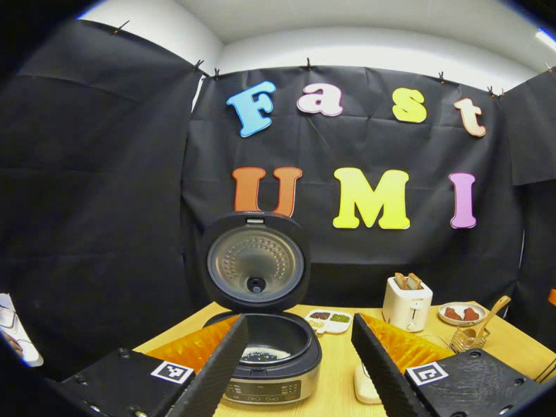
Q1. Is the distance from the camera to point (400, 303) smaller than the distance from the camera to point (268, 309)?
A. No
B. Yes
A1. A

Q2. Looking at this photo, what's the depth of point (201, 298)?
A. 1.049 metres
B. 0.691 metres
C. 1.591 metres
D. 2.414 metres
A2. A

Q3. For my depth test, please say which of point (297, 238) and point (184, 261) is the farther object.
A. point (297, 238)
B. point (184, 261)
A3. B

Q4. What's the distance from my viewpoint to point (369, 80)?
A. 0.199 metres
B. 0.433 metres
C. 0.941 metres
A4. C

